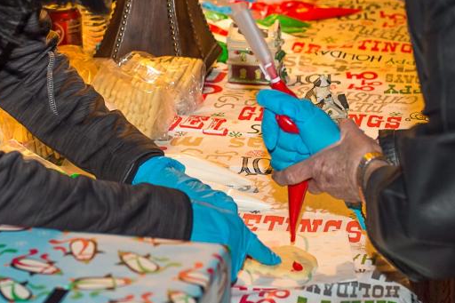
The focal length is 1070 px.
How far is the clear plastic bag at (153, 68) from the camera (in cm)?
190.2
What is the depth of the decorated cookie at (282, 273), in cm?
139.9
